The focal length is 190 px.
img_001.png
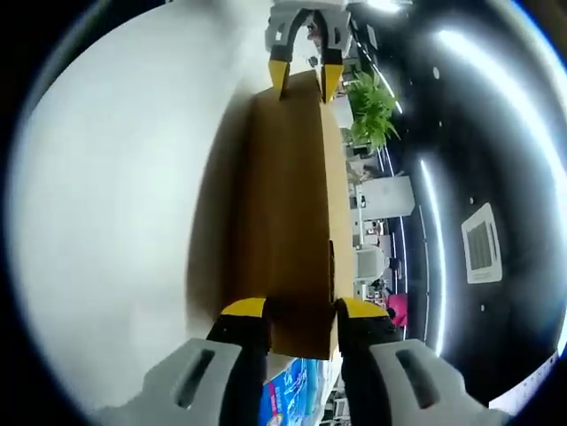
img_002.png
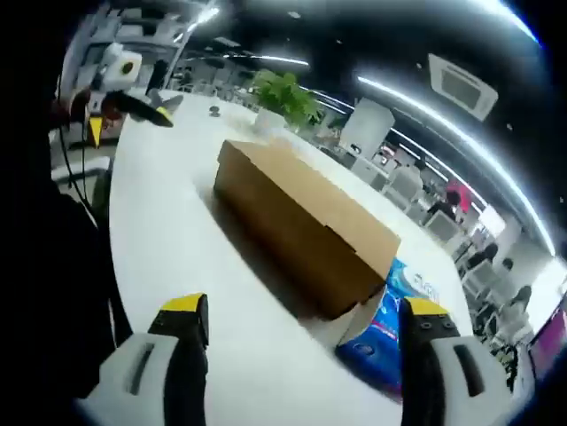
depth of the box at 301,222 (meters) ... 0.201
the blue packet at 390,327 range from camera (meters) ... 0.149
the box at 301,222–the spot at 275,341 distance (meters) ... 0.128
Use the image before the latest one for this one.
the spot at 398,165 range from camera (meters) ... 4.305
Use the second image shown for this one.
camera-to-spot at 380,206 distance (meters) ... 0.787
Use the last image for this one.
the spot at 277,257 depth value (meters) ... 0.233
